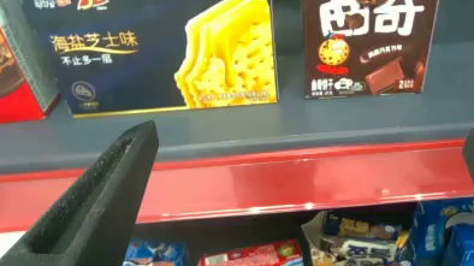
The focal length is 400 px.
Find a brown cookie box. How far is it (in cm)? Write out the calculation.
Position in the image: (373, 12)
Endpoints: (303, 19), (434, 19)
Size in pixels = 434 - 303 = 131 px
Actual size: about 9.1 cm
Depth = focal length * actual size / size in pixels = 400 * 9.1 / 131 = 27.8 cm
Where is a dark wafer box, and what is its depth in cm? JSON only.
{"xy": [147, 30], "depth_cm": 26.0}
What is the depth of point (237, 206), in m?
0.259
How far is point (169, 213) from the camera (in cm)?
26.1
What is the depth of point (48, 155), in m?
0.254
